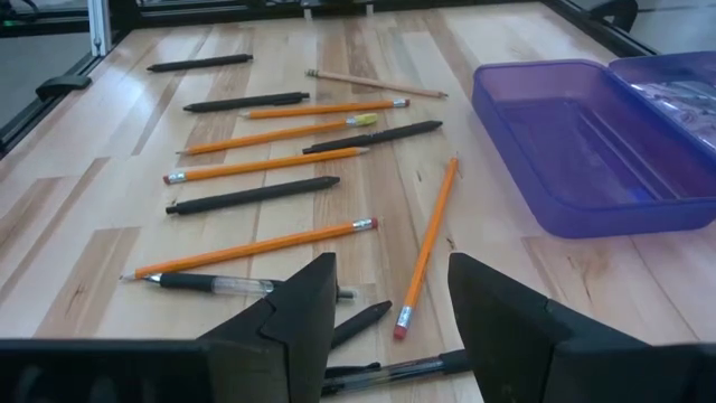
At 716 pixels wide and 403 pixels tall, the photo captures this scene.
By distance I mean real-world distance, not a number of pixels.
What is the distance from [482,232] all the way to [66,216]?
0.337m

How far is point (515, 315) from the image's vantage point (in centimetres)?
7.0

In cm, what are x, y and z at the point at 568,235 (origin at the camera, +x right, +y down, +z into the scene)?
(15.1, 2.3, 26.2)

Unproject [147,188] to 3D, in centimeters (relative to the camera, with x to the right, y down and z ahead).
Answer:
(-18.9, -1.4, 32.1)

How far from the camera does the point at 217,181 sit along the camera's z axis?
0.324 meters

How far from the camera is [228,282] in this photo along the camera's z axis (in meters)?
0.242

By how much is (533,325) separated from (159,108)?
0.463 m

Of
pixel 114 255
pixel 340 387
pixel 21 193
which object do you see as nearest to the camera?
pixel 340 387

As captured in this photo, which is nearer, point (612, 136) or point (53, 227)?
point (53, 227)

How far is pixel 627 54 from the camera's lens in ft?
1.546

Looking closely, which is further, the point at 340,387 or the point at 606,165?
the point at 606,165

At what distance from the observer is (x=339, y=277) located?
9.80 inches

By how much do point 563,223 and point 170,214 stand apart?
30.0 centimetres

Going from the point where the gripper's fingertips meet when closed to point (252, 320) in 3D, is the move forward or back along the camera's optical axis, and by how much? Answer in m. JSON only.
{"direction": "back", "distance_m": 0.045}

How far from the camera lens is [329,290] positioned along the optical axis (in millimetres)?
87

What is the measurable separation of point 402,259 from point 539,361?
7.72 inches

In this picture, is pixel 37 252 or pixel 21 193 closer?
pixel 37 252

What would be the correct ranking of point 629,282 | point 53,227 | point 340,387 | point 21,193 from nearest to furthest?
1. point 340,387
2. point 629,282
3. point 53,227
4. point 21,193

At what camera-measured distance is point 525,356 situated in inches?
2.63

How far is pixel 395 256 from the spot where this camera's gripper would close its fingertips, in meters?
0.152

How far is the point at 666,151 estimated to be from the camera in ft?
1.023

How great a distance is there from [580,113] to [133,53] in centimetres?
60.9

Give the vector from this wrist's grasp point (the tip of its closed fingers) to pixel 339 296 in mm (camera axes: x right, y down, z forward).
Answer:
(-24, 40, 124)

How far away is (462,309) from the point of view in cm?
9.5

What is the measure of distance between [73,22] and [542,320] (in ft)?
2.634

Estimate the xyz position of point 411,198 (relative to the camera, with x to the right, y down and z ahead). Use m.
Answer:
(0.042, -0.004, 0.301)

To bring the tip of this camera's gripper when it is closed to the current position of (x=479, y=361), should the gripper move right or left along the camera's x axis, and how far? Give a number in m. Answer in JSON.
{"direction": "right", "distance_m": 0.018}
